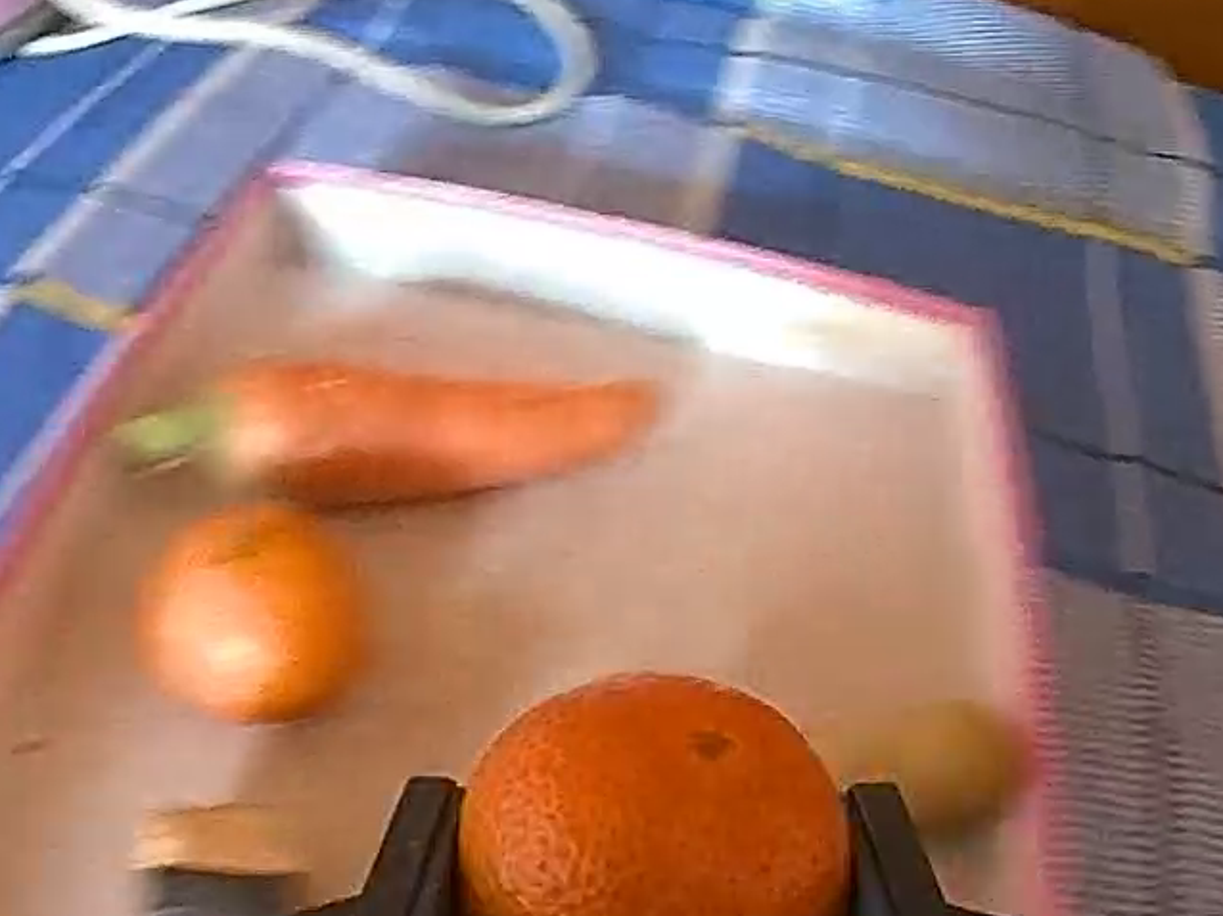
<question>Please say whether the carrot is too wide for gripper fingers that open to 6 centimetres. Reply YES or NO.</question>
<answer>NO</answer>
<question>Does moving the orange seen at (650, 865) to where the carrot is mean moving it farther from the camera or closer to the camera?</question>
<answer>farther</answer>
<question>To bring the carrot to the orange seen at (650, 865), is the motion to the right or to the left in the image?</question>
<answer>right</answer>
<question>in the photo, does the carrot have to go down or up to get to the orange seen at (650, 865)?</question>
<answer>down</answer>
